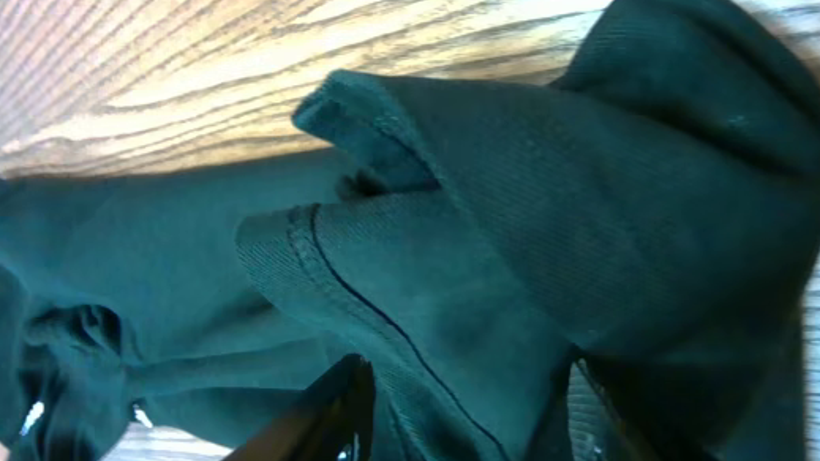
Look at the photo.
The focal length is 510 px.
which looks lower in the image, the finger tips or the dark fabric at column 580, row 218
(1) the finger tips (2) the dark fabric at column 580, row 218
1
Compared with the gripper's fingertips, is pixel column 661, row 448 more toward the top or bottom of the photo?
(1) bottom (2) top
1
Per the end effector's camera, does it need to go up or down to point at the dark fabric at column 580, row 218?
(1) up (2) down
1
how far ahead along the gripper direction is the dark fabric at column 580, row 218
0.011 meters
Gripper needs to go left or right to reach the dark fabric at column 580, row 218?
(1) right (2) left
1
